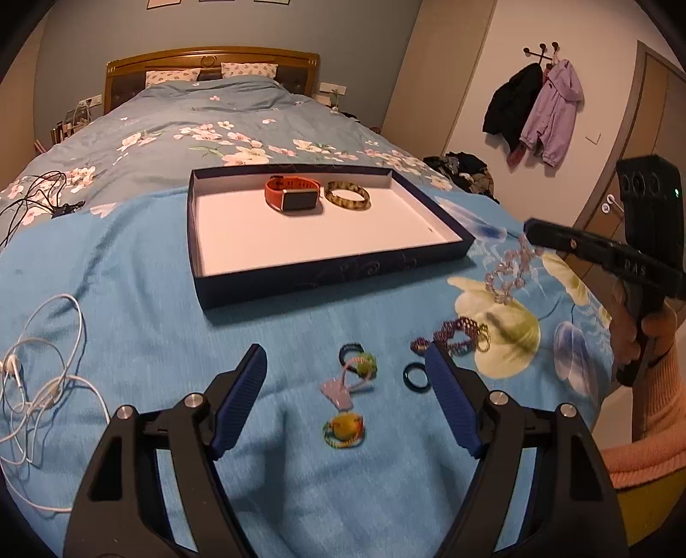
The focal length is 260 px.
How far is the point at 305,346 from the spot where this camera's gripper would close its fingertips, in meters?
0.050

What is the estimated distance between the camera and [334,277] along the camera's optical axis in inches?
8.37

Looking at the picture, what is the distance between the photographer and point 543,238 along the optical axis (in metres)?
0.159

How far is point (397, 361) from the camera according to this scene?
0.180 meters

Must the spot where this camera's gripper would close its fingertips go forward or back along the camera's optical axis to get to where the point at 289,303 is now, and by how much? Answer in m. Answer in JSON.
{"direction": "forward", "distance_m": 0.064}

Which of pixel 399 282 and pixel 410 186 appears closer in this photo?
pixel 399 282

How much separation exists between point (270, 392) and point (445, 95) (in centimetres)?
236.6

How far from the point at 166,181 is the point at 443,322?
49.6cm

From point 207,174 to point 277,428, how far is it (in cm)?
27.9

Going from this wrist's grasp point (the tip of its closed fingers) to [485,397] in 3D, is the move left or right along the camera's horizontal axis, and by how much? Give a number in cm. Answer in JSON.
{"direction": "right", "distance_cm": 4.6}

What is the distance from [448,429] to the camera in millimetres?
146

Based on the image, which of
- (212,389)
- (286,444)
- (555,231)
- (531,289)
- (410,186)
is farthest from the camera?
(410,186)

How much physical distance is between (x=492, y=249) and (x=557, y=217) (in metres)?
1.376

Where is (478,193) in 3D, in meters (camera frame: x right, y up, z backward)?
(0.854, 0.538, -1.484)

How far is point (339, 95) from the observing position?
2.047 m

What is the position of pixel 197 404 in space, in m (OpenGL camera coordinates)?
(-0.047, -0.041, -0.067)

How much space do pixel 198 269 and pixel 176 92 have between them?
1.821 metres

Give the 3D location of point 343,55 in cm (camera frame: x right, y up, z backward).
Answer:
(-2.2, 198.8, -174.7)

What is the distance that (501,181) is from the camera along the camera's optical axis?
1489 mm

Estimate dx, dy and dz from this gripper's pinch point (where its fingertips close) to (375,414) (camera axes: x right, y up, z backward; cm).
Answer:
(1.8, -4.9, -1.6)

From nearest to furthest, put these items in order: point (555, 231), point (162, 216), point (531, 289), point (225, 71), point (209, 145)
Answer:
point (555, 231) < point (162, 216) < point (531, 289) < point (209, 145) < point (225, 71)

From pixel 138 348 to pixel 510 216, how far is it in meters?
0.680

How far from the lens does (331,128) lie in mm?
1052

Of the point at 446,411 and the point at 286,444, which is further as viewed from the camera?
the point at 286,444

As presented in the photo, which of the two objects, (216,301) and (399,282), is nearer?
(216,301)

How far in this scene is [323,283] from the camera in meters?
0.212

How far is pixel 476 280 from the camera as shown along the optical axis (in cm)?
28.0
